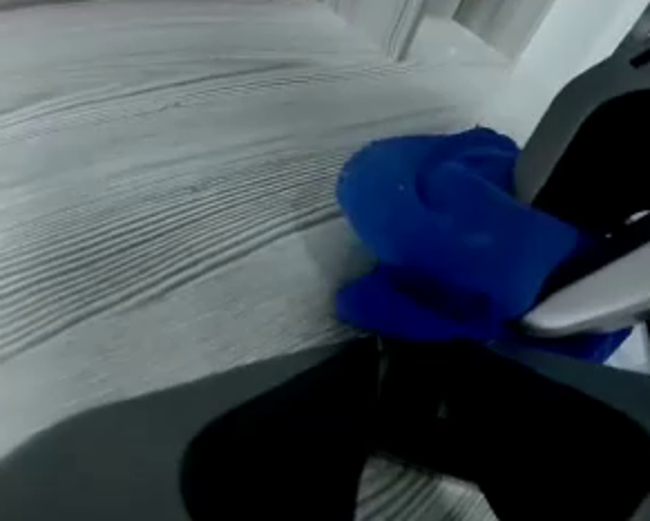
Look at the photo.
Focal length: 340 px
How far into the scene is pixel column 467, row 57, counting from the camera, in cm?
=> 32.4
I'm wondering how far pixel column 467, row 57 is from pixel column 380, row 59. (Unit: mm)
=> 155
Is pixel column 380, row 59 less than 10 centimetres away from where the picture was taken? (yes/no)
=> no
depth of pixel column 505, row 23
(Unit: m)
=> 0.353
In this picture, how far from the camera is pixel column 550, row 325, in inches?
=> 3.2
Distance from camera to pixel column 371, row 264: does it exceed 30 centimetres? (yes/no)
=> no
